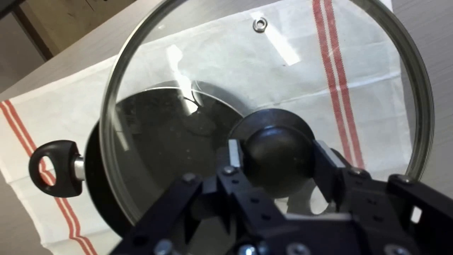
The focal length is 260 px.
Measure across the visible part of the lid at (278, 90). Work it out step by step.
Real size ≈ 23.8 cm
Opposite edges: (100, 119), (424, 68)
Apparent size = √((424 − 100)² + (119 − 68)²) = 328 px
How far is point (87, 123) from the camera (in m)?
0.433
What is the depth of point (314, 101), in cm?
37.9
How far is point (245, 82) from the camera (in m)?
0.382
